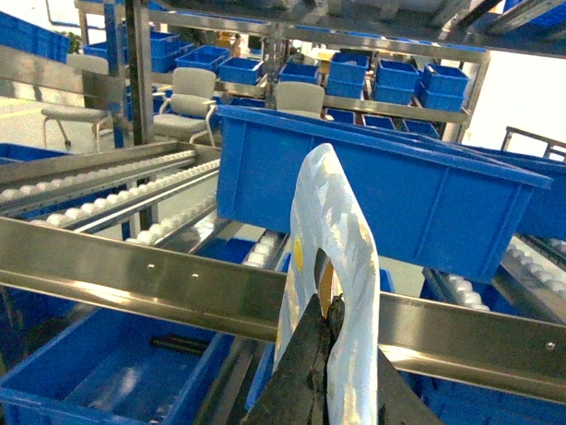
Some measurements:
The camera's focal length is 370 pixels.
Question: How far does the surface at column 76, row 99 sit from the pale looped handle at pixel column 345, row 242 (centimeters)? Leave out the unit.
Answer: 119.3

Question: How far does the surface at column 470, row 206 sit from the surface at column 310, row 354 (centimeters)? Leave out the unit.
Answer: 53.0

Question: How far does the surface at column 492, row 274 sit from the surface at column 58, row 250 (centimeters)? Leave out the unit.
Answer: 62.3

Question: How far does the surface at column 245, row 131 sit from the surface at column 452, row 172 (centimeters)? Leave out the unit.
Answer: 30.2

